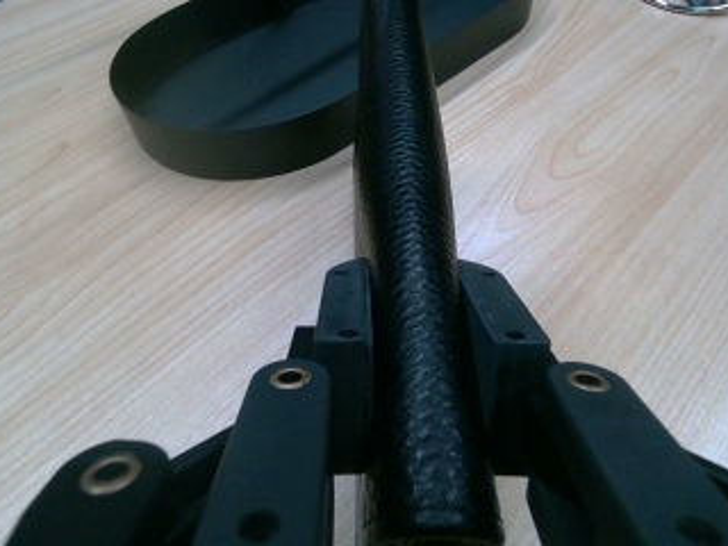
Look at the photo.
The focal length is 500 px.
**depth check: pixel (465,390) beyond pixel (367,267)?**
Nope.

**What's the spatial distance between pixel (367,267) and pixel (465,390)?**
About 3.9cm.

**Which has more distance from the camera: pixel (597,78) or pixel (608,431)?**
Pixel (597,78).

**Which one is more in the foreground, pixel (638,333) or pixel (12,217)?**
Pixel (638,333).

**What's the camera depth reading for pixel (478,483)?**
About 7.3cm.

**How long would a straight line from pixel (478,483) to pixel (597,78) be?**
About 28.5cm.

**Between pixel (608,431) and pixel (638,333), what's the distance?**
About 14.5cm.

